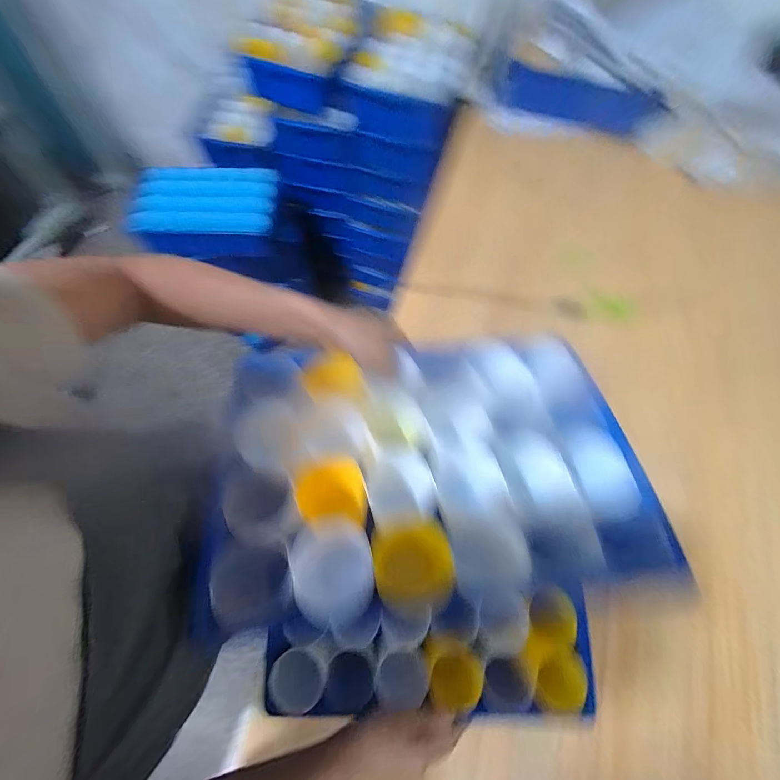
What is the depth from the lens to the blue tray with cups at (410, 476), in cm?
32.3
